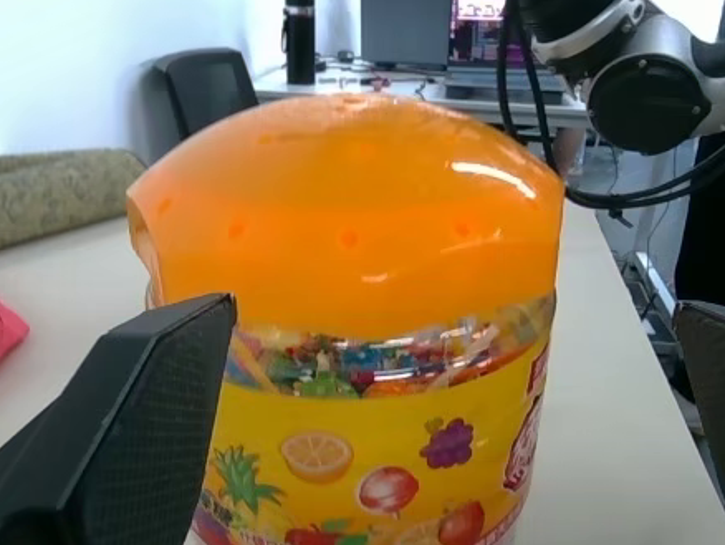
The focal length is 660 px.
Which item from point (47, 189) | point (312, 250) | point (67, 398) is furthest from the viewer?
point (47, 189)

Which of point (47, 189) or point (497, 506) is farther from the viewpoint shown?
point (47, 189)

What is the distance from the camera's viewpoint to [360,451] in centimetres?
14.8

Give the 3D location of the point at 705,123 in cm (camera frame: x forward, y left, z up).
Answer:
(34.9, -19.1, 8.3)

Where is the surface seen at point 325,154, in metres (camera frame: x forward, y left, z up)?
(0.148, 0.008, 0.026)

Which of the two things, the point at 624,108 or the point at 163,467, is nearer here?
the point at 163,467

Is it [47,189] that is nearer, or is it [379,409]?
[379,409]

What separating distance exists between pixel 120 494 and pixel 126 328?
0.070 ft

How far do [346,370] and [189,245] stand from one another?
4.2 cm

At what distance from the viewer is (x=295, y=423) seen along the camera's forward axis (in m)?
0.144

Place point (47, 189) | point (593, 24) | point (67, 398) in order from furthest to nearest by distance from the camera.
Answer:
point (47, 189) > point (593, 24) > point (67, 398)

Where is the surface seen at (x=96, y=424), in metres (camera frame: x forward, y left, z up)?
(0.063, 0.025, -0.014)

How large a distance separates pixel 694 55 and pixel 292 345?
0.311m

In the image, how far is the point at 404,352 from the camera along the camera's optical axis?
14.0 cm

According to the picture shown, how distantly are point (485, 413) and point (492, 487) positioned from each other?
0.029 m

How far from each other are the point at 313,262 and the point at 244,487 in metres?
0.063

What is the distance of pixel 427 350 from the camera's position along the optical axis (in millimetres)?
142

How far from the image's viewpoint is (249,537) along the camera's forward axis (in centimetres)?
16.7

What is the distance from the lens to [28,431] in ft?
0.210

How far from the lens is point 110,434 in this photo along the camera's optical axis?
6.3 cm

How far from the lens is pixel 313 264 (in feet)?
0.433

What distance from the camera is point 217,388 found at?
9.5 centimetres
